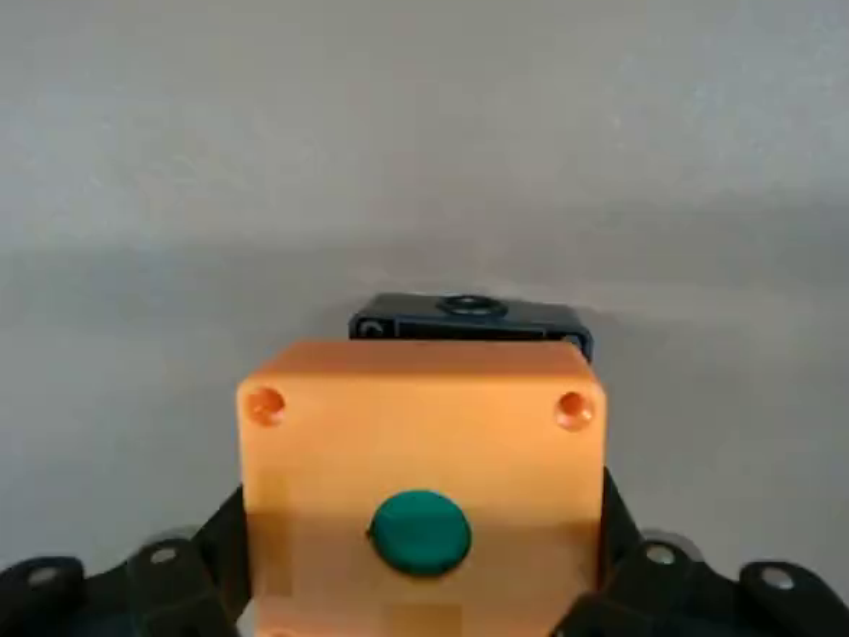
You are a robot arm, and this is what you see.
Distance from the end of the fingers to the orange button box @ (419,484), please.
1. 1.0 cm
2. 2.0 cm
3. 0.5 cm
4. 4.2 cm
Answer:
4
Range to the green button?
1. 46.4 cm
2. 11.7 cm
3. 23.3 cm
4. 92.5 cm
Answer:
2
